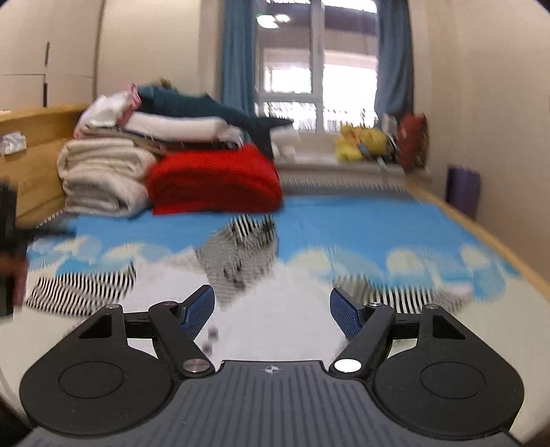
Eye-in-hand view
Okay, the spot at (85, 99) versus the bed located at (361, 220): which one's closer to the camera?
The bed located at (361, 220) is closer to the camera.

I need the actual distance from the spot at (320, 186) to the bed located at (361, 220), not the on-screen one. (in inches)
About 20.8 inches.

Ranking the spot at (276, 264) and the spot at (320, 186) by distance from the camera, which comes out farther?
The more distant is the spot at (320, 186).

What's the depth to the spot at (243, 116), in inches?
Around 44.2 inches.

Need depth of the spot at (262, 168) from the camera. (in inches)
It's about 42.2 inches away.

